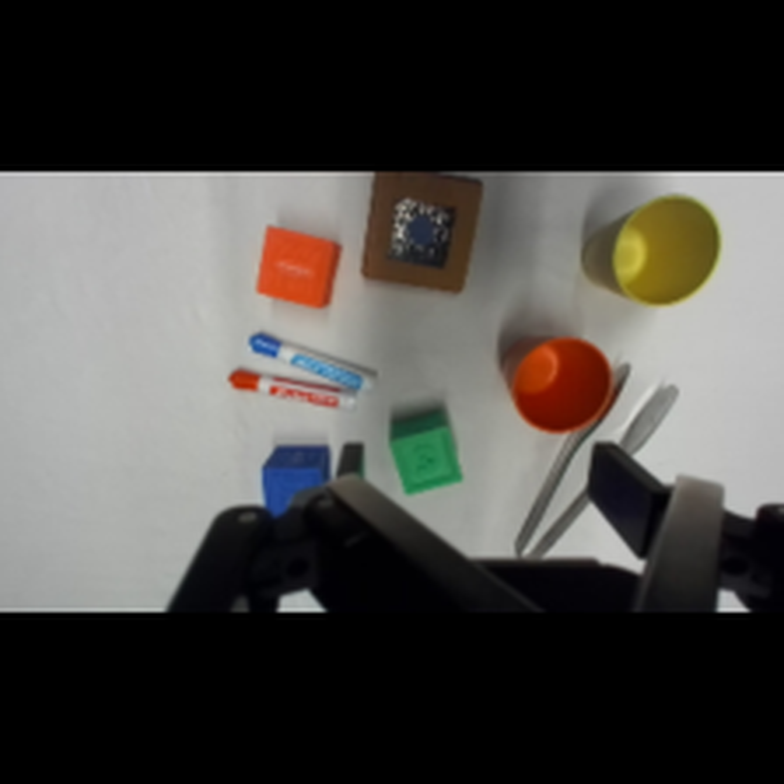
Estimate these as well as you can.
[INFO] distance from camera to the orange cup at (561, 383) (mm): 409
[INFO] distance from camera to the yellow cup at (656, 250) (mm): 382
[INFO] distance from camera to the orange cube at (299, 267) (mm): 352
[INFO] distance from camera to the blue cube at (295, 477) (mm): 398
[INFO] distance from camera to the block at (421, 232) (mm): 359
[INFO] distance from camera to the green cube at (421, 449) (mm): 398
